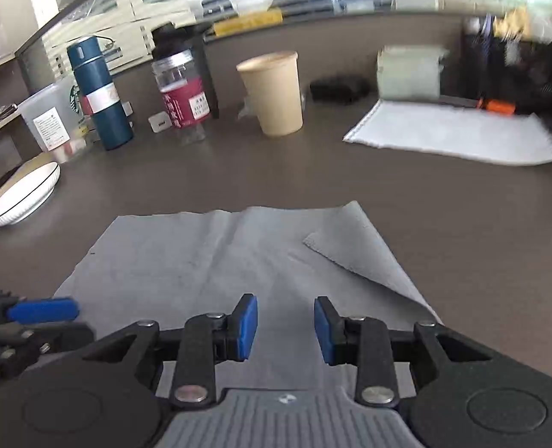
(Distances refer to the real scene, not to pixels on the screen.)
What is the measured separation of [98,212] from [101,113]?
0.906 feet

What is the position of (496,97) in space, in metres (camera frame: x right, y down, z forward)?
(0.307, -0.177, 0.339)

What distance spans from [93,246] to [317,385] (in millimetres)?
267

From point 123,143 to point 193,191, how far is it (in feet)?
1.11

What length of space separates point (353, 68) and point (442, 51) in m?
0.15

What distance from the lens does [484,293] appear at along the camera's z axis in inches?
6.13

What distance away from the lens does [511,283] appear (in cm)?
15.4

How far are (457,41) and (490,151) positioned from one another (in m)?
0.26

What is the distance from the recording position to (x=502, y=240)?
18.1 centimetres

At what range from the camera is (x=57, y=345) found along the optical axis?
15.9 cm

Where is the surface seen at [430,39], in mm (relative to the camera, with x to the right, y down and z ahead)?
(243, -293, 399)

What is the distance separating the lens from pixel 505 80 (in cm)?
32.1

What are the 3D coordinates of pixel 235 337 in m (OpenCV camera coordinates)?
(-0.012, 0.033, 0.088)

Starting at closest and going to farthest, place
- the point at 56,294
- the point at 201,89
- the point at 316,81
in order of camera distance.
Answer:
the point at 56,294 < the point at 201,89 < the point at 316,81

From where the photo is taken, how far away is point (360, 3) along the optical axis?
40.8cm

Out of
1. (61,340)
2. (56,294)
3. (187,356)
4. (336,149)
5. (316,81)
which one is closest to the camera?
(187,356)

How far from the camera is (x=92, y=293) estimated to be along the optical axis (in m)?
0.23

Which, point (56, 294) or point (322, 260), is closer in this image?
point (322, 260)

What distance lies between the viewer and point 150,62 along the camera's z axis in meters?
0.56

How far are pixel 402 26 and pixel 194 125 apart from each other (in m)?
0.36

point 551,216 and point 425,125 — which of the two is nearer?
point 551,216

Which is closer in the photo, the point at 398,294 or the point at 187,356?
the point at 187,356

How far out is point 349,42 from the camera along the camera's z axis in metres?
0.45
